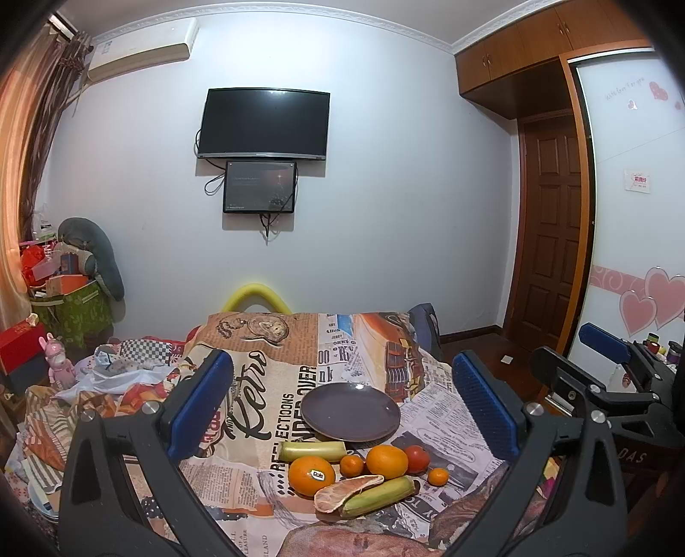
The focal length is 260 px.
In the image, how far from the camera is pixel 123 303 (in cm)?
123.1

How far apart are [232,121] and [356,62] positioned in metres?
0.918

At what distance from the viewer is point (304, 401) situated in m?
0.478

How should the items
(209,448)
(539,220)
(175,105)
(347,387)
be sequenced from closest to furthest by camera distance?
(209,448) < (347,387) < (175,105) < (539,220)

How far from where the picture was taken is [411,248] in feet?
5.701

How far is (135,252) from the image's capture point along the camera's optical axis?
120.6cm

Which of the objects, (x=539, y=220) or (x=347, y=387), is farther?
(x=539, y=220)

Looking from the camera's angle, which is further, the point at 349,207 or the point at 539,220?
the point at 539,220

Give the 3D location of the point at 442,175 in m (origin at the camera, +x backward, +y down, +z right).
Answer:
(-1.694, -0.717, 0.710)

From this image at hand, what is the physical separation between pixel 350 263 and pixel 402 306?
1.657 feet

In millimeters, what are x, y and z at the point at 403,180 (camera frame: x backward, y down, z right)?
(-1617, -626, 396)

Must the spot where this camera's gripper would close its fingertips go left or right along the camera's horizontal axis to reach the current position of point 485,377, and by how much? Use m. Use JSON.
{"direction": "right", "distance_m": 0.057}

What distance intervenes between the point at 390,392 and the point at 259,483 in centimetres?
35.9

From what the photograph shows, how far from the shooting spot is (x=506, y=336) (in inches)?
81.21

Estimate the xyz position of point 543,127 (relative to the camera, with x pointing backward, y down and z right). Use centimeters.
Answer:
(-146.3, -124.4, 167.6)

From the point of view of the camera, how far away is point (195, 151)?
1211 mm

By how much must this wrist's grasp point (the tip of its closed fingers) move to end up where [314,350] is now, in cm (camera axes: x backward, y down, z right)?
(-58.6, 17.3, -8.0)

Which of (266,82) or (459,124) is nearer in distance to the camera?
(266,82)

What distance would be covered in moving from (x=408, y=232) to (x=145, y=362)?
1.625m

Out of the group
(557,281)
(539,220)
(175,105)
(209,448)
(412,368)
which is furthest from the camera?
(539,220)

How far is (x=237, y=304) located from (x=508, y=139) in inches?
101.87

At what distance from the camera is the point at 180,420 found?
0.211 ft

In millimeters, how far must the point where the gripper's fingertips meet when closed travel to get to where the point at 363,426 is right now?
393

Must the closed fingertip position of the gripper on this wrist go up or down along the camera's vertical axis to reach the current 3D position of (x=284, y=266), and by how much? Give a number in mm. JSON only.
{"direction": "up", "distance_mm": 93}

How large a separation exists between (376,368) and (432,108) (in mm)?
1808

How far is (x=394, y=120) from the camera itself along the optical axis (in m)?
1.505

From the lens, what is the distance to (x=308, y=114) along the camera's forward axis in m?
1.289
